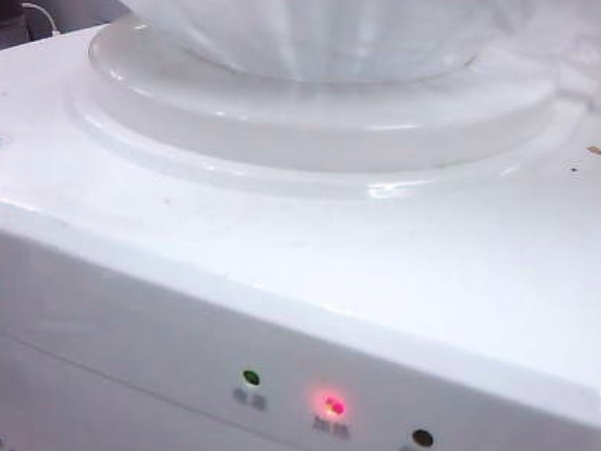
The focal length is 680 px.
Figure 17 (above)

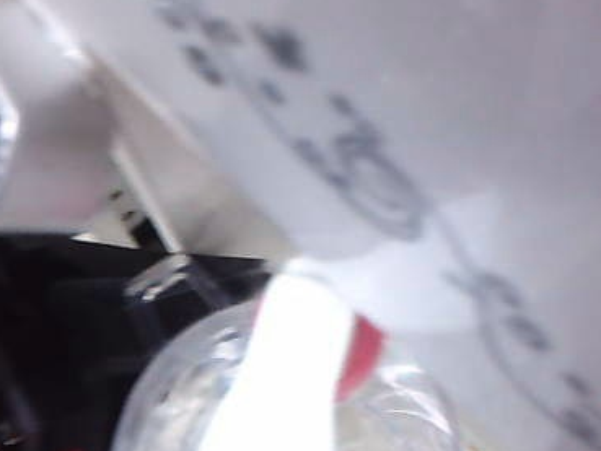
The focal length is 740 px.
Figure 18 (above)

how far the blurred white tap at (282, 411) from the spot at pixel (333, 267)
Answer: 2.4 cm
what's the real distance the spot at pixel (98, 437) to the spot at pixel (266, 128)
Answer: 11.7 cm
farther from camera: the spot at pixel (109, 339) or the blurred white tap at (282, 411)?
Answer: The spot at pixel (109, 339)
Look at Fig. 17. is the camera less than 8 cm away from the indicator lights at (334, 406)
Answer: No
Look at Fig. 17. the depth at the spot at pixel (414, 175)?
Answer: 22.7 cm
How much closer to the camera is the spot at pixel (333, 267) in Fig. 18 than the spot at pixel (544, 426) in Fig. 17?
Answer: 4.2 cm
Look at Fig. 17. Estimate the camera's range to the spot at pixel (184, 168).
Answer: 22.9 cm
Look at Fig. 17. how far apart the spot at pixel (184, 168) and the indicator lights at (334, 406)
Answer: 10.0 cm
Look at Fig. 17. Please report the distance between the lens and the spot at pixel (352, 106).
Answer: 22.9 cm
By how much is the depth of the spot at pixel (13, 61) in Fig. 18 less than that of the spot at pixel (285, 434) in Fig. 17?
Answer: 6.1 cm
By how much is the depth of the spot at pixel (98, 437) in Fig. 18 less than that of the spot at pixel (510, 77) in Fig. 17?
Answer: 8.5 cm
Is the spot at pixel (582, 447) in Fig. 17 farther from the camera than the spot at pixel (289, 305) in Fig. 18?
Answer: Yes
